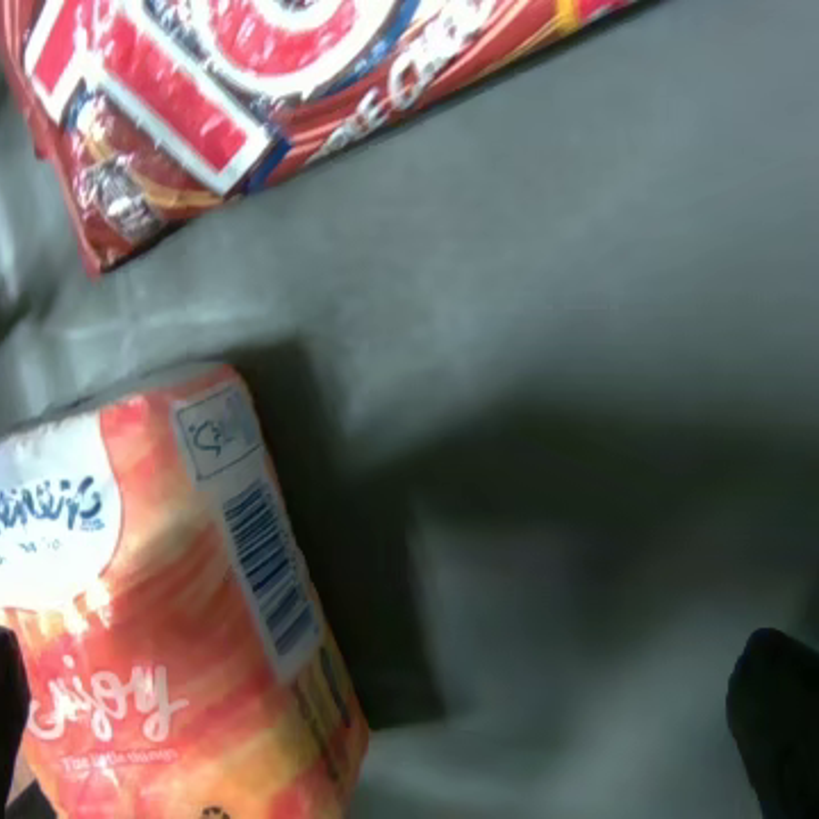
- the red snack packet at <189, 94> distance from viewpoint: 100 millimeters.
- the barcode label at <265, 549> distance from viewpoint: 113 millimeters.
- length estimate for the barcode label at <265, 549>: 27 millimeters.
